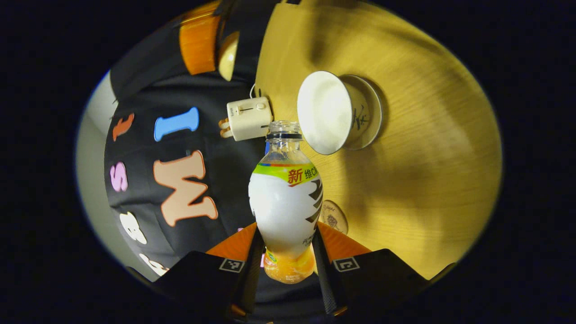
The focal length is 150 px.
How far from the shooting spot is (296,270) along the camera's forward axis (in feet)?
0.340

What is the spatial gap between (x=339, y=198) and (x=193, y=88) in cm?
87.7

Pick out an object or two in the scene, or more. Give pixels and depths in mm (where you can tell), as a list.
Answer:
- open white teacup (330,112)
- round coaster (334,216)
- toaster (247,119): 436 mm
- water bottle (288,202)

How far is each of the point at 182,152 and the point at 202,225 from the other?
16.64 inches

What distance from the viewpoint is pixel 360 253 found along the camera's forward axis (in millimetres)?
69

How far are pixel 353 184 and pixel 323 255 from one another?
13.9 cm

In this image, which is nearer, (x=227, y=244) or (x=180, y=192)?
(x=227, y=244)

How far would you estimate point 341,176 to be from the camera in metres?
0.212

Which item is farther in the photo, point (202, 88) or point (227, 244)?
point (202, 88)

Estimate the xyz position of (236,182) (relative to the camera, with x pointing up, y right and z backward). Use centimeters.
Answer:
(-8.9, -23.3, -62.8)

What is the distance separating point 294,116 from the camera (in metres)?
0.331

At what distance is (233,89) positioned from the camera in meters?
0.654

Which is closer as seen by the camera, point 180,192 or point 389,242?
point 389,242

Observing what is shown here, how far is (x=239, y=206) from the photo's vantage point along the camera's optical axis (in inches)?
23.83

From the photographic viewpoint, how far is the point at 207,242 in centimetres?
51.4

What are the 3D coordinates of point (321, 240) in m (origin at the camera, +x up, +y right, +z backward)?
(-0.066, 0.027, -0.096)

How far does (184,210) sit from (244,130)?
51.1 cm

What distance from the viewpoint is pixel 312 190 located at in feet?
0.290
